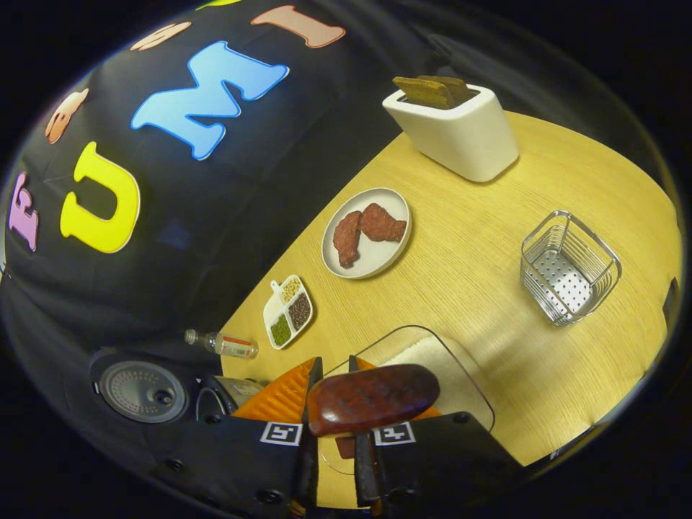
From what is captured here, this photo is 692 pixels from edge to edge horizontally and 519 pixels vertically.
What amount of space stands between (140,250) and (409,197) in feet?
2.29

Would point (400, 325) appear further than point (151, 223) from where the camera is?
No

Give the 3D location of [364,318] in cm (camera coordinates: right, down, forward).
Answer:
(3.2, 11.2, 37.5)

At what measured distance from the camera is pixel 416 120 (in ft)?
0.90

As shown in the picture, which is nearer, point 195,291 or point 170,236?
point 170,236

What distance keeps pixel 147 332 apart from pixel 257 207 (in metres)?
0.66

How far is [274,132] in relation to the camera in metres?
0.47

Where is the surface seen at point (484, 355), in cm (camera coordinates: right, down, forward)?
(17.7, 13.4, 22.8)

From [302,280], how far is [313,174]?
322mm

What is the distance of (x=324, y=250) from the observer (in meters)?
0.47

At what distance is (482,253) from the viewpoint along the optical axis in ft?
0.95

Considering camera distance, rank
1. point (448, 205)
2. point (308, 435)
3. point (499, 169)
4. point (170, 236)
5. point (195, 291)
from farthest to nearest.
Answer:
point (195, 291), point (170, 236), point (448, 205), point (499, 169), point (308, 435)

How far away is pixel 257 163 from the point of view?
0.50m

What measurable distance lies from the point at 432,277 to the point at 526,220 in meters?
0.18

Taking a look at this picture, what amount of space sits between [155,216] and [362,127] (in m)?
0.63

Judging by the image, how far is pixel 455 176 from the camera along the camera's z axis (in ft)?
1.19

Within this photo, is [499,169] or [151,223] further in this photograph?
[151,223]

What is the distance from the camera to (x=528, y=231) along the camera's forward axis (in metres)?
0.25

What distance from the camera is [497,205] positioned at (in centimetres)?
29.5

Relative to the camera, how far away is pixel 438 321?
0.958 ft

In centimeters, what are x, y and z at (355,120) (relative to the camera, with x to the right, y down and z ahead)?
(3.2, -43.9, 53.3)

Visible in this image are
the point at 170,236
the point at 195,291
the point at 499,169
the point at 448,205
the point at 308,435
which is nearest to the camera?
the point at 308,435

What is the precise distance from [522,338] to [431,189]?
1.070 feet
